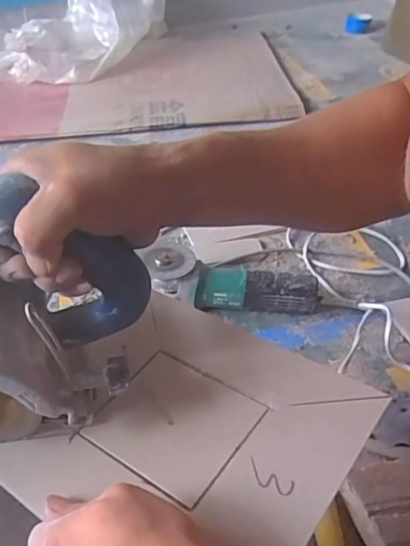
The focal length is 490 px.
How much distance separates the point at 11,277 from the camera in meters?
0.30

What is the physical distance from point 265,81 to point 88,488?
1.44 meters

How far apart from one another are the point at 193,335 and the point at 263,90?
121.9 centimetres

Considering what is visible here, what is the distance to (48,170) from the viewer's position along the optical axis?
0.27 metres

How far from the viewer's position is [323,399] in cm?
36.7

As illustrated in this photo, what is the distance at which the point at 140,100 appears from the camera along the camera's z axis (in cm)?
149.0

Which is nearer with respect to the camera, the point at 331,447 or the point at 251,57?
the point at 331,447

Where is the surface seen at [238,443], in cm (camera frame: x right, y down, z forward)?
(2.1, 12.0, 33.4)

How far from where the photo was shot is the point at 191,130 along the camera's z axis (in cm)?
136.6

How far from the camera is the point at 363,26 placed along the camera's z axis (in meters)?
1.98

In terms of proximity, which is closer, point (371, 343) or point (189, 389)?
point (189, 389)

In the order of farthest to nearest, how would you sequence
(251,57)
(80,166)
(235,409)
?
(251,57) > (235,409) > (80,166)

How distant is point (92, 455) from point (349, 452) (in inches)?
6.79

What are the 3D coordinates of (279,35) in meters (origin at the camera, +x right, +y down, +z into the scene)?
(0.234, -0.813, 1.972)

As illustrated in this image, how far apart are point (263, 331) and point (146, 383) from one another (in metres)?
0.43

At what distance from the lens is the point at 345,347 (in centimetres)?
75.3

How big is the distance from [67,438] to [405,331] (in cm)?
58.9

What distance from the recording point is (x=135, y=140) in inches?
53.40

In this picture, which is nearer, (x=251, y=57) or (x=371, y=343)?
(x=371, y=343)

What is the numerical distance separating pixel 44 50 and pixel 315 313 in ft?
4.14

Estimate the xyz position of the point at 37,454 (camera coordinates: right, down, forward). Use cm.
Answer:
(-11.9, 12.9, 31.9)

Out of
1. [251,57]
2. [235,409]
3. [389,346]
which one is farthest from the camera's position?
[251,57]

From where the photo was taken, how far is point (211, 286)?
77.9 cm
